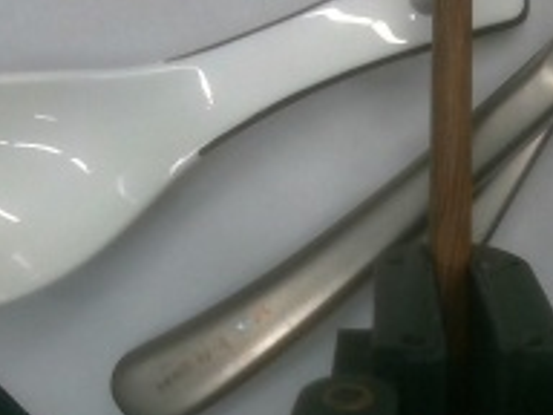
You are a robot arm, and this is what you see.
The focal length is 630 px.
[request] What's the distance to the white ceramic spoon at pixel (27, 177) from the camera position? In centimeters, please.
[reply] 13
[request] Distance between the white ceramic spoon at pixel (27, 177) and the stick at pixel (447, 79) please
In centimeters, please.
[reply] 8
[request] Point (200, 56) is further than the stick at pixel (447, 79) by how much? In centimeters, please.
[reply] 4
